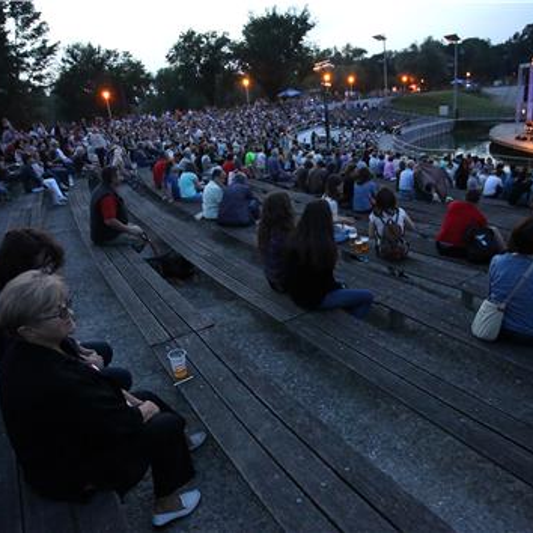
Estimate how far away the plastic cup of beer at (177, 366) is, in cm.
338.1
